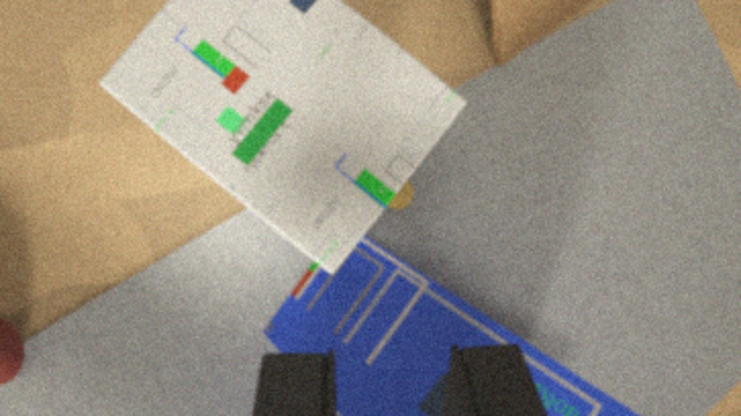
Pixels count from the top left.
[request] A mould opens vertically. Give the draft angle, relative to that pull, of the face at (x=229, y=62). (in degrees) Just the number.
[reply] 90
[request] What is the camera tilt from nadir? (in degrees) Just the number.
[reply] 9
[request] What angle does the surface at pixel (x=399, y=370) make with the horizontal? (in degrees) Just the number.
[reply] 50
